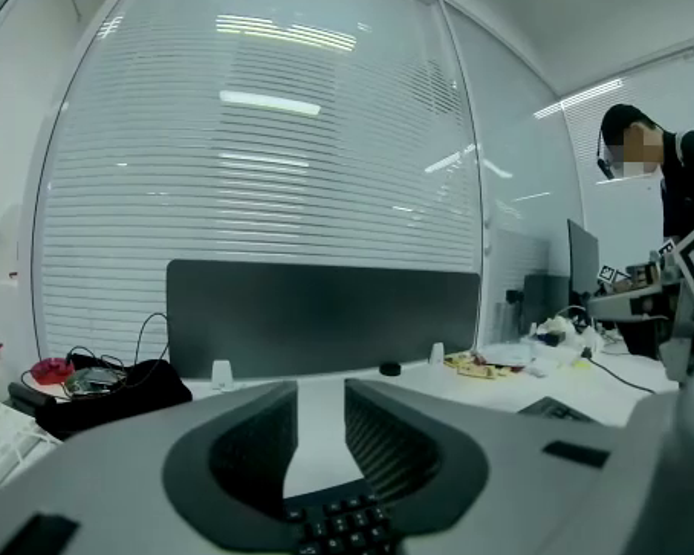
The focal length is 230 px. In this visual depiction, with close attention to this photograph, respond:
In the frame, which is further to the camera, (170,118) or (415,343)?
(415,343)

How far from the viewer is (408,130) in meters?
0.588

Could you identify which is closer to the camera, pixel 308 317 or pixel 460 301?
pixel 308 317

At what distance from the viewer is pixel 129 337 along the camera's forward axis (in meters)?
0.340

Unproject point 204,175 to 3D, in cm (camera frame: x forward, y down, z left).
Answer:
(39.1, -21.0, 28.6)

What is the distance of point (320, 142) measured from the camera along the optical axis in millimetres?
488

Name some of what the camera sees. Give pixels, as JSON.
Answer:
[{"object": "person", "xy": [673, 178]}]

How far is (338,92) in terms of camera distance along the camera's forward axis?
502 millimetres

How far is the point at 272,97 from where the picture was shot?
1.432ft

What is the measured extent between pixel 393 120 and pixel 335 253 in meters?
0.420

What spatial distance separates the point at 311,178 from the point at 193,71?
39.8 centimetres

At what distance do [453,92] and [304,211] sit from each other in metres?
0.737

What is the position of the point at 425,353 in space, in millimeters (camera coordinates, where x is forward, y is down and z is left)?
(590, 202, -211)

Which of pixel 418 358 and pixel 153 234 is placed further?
pixel 418 358

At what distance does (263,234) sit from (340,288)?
0.635 feet

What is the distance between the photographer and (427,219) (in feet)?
2.019

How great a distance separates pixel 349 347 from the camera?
49.8 centimetres

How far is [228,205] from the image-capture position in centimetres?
41.6
